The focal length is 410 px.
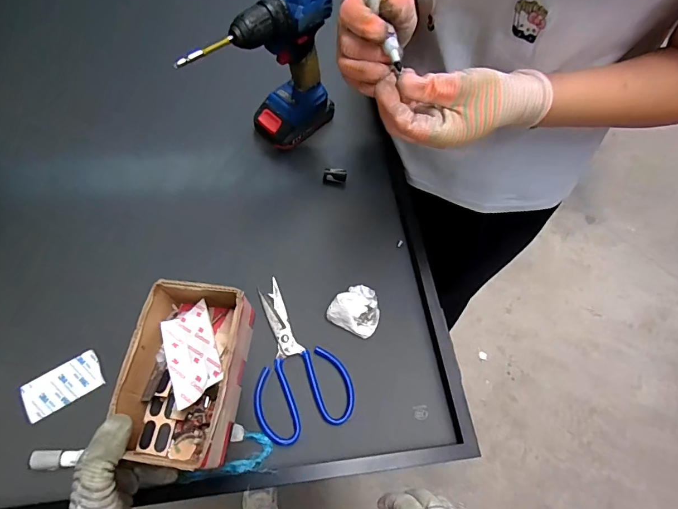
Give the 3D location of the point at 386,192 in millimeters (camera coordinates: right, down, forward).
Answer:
(72, -97, 633)

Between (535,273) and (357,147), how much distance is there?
1139 mm

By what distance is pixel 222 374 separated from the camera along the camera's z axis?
1.056 ft

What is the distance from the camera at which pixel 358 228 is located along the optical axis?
61.8cm

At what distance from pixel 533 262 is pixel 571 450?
24.67 inches

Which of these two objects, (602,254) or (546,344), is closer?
(546,344)

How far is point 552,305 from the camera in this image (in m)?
1.52

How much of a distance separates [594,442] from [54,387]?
1.54 meters

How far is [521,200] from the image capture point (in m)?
0.61

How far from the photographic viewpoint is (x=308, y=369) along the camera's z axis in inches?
20.00

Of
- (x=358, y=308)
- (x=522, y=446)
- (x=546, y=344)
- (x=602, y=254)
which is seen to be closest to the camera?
(x=358, y=308)

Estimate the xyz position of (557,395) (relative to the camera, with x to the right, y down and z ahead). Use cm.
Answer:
(72.7, 47.2, 142.3)

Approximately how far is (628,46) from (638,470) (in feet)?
4.69

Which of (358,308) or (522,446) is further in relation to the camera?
(522,446)

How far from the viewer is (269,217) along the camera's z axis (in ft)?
2.09

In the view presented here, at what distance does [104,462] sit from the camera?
0.28m

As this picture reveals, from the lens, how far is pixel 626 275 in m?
1.63

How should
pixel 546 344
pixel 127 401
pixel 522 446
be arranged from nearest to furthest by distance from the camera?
pixel 127 401
pixel 522 446
pixel 546 344

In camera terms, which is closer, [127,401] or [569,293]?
[127,401]

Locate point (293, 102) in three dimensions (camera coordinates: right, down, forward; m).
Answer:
(-0.072, -0.235, 0.627)

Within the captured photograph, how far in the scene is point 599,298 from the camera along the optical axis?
1.56 meters

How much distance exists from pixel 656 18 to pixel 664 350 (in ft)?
4.84

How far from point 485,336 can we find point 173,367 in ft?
4.48
